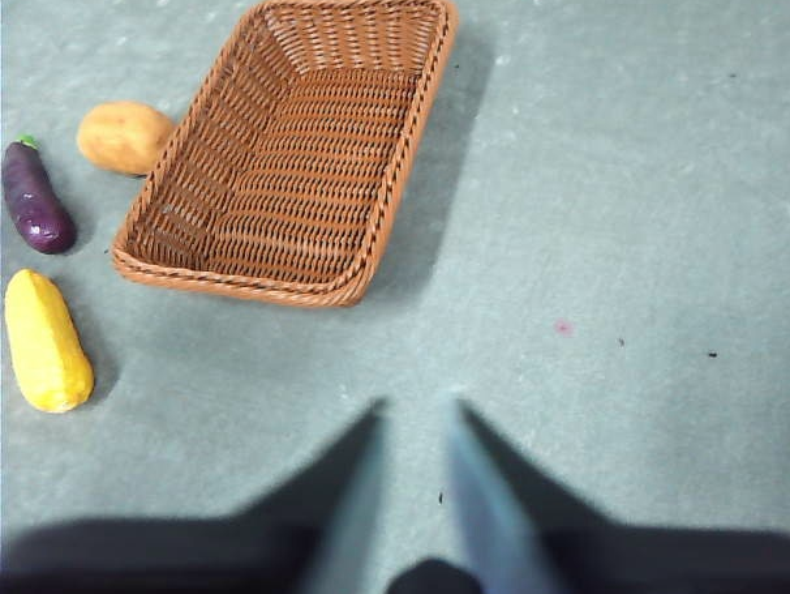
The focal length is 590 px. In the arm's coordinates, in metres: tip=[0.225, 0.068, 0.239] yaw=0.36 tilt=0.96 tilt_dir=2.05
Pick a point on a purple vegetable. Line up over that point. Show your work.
Purple vegetable: pixel (42, 218)
Where the gripper would land: (491, 565)
Offset right in the image ≈ -0.332 m
Offset up in the image ≈ 0.246 m
Image right, in the arm's axes = (cos(yaw), sin(yaw)) = (cos(0.36), sin(0.36)) = (0.936, 0.352)
Image up, in the arm's axes = (-sin(yaw), cos(yaw)) = (-0.352, 0.936)
Move = offset right × image right + offset up × image up = -0.332 × (0.936, 0.352) + 0.246 × (-0.352, 0.936) = (-0.397, 0.113) m
Target = tip + move = (0.225, 0.068) + (-0.397, 0.113) = (-0.172, 0.181) m
Distance to move = √((-0.397)² + 0.113²) = 0.413 m
Lined up to begin with (within 0.02 m)? 0.413 ≥ 0.02, so no
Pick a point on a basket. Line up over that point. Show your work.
Basket: pixel (267, 201)
Where the gripper would land: (491, 565)
Offset right in the image ≈ -0.161 m
Offset up in the image ≈ 0.262 m
Image right, in the arm's axes = (cos(yaw), sin(yaw)) = (cos(0.36), sin(0.36)) = (0.936, 0.352)
Image up, in the arm's axes = (-sin(yaw), cos(yaw)) = (-0.352, 0.936)
Move = offset right × image right + offset up × image up = -0.161 × (0.936, 0.352) + 0.262 × (-0.352, 0.936) = (-0.243, 0.189) m
Target = tip + move = (0.225, 0.068) + (-0.243, 0.189) = (-0.018, 0.257) m
Distance to move = √((-0.243)² + 0.189²) = 0.308 m
Lined up to begin with (within 0.02 m)? 0.308 ≥ 0.02, so no
